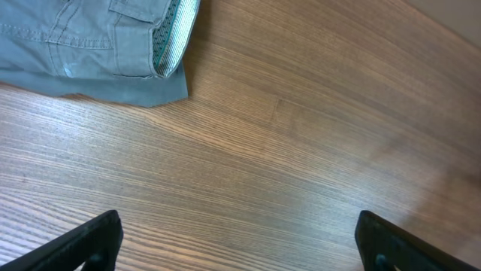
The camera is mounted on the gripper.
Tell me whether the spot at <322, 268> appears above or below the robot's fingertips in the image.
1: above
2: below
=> 2
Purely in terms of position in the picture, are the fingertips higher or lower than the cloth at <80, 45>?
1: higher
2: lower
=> 2
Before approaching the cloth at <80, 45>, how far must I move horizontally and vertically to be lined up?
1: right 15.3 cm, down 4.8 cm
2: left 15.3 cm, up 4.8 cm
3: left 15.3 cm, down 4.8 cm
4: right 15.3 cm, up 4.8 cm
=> 2
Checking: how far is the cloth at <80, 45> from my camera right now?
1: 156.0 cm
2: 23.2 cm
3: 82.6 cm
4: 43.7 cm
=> 2
